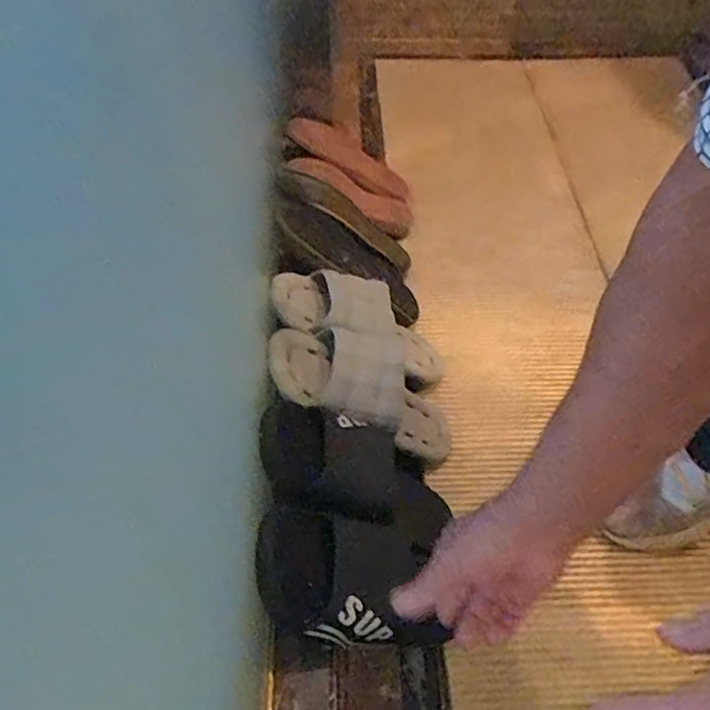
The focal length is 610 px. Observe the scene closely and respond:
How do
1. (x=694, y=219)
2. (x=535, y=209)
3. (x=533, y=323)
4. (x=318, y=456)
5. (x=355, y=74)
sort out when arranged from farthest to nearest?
1. (x=355, y=74)
2. (x=535, y=209)
3. (x=533, y=323)
4. (x=318, y=456)
5. (x=694, y=219)

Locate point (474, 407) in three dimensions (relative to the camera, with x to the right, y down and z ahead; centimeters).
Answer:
(16.3, 7.2, 82.1)

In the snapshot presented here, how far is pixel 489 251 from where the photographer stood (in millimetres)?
1010

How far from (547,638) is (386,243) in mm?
568

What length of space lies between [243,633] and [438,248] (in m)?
0.71

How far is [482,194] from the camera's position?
122.4 cm

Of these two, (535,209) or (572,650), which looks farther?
(535,209)

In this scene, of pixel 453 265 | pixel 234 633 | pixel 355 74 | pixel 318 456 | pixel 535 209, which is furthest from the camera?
pixel 355 74

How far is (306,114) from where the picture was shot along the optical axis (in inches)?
42.02

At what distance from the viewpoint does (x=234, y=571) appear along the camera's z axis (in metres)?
0.55

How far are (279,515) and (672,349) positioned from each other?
14.70 inches

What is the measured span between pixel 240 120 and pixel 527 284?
1.613ft

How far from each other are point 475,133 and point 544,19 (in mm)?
570

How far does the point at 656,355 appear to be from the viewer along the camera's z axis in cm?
35.0

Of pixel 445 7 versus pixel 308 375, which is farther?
pixel 445 7

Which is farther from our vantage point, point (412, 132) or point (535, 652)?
point (412, 132)

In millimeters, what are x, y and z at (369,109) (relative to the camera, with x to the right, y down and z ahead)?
(30, -510, 1298)

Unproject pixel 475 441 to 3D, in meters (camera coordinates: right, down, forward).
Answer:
(0.157, 0.112, 0.784)

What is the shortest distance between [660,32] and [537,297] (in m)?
1.09

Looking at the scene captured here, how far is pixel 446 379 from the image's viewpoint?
2.759 ft

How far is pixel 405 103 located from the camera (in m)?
1.32

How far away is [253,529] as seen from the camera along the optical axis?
22.07 inches

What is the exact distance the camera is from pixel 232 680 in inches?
20.12
